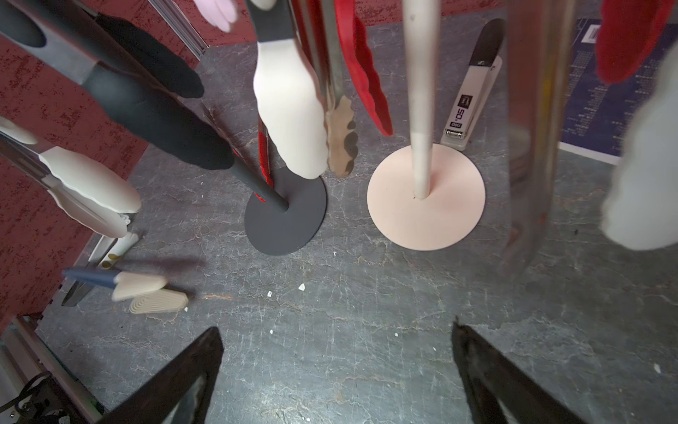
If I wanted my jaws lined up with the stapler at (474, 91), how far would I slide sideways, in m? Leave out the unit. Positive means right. 0.167
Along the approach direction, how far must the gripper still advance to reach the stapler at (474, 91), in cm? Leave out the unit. 25.6
